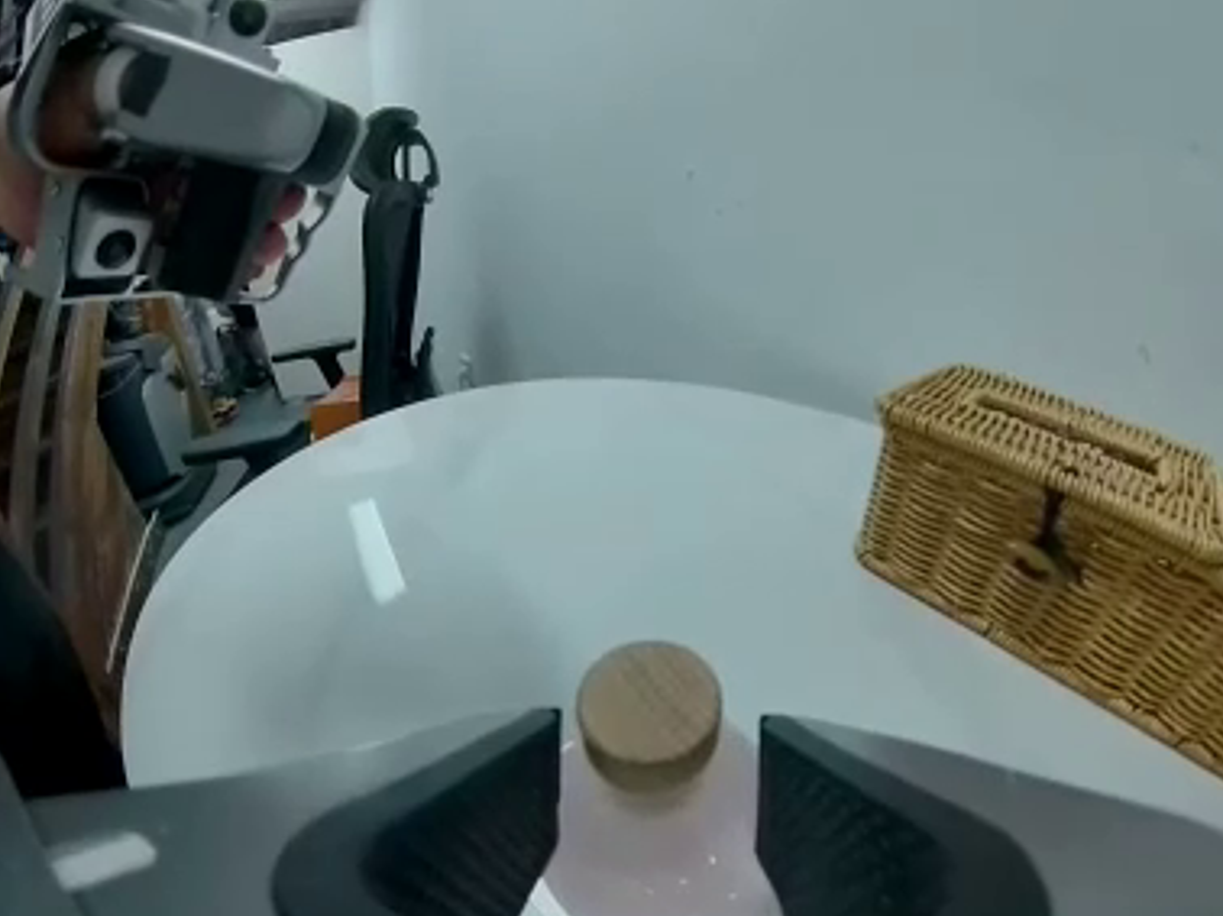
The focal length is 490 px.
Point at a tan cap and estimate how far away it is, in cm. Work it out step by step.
Position in the image: (648, 700)
Edges: (648, 642), (648, 791)
Span in pixels = 791 - 642 = 149 px
Physical span ~ 2.4 cm
Depth = focal length * physical span / span in pixels = 490 * 2.4 / 149 = 7.9 cm
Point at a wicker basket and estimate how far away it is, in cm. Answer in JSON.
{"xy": [1075, 535], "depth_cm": 17.7}
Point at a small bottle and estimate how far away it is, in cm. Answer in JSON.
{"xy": [677, 781], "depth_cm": 7.0}
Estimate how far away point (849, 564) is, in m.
0.29
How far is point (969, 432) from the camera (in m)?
0.21
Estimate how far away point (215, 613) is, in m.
0.25
